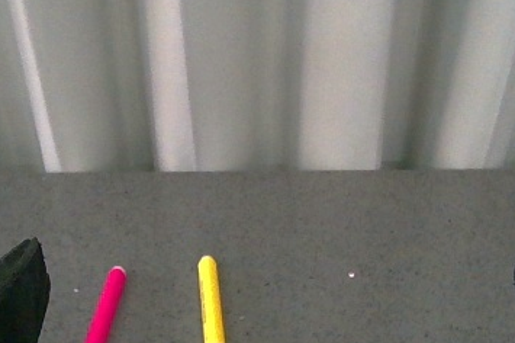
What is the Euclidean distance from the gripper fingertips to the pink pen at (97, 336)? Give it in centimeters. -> 37.7 cm
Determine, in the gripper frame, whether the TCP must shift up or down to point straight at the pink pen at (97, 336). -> down
